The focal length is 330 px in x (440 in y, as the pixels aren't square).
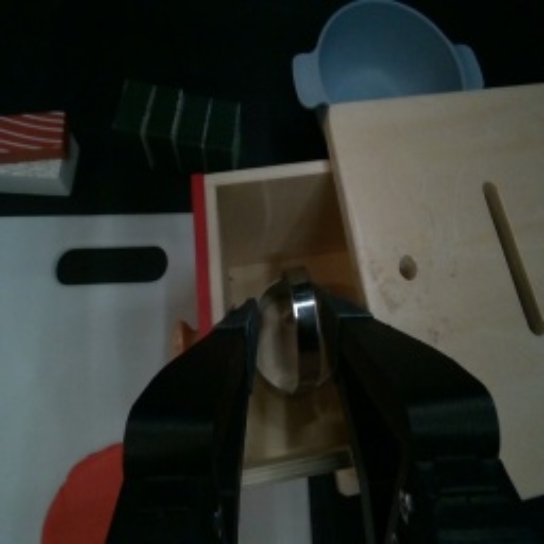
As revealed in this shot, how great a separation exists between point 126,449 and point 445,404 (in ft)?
0.226

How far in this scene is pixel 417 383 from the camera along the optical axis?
7.7 centimetres

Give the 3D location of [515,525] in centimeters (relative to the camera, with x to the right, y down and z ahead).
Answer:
(4.6, 3.6, 6.3)

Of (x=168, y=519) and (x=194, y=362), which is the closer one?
(x=168, y=519)

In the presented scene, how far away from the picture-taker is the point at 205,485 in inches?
2.74

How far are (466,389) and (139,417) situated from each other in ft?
0.238

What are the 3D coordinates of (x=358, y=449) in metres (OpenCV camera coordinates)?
(0.028, 0.043, 0.107)

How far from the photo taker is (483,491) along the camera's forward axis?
0.220 ft

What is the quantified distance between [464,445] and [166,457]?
0.064 metres

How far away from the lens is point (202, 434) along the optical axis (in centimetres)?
7.0

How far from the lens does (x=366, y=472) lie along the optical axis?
102mm

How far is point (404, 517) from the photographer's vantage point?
7.5 centimetres

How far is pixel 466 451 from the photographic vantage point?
0.071 metres

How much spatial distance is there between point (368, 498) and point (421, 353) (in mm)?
39

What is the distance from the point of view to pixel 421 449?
2.79 inches
